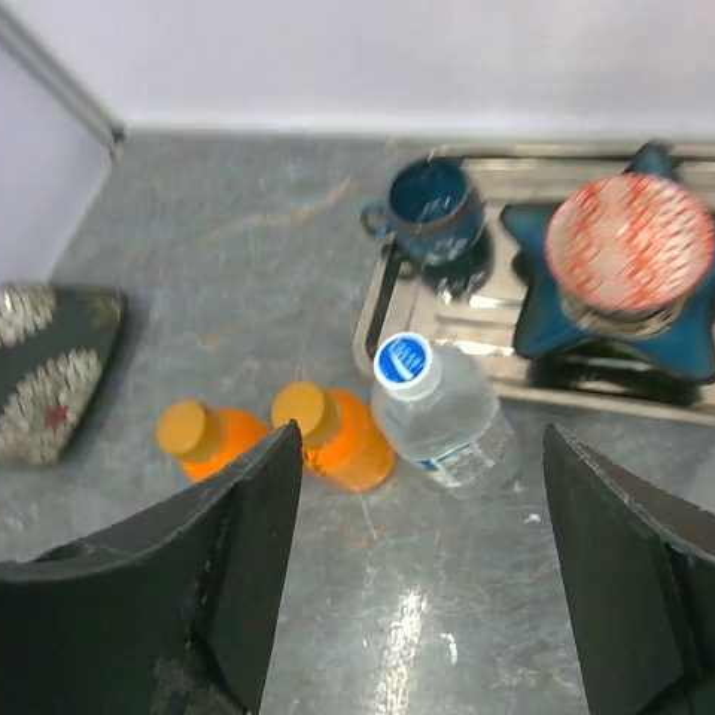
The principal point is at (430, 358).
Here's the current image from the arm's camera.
What move, in m along the camera axes (x forward, y right, z up), would bring the gripper's fingertips exactly to the orange bottle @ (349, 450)?

0.252, -0.054, -0.043

